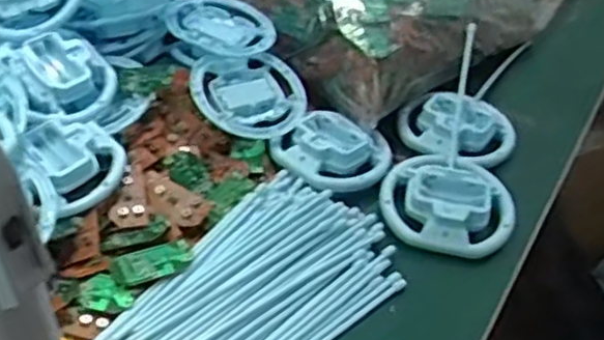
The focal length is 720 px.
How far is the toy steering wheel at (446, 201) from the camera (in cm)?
57.2
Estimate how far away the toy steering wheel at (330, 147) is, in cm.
61.1
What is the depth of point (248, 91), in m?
0.61
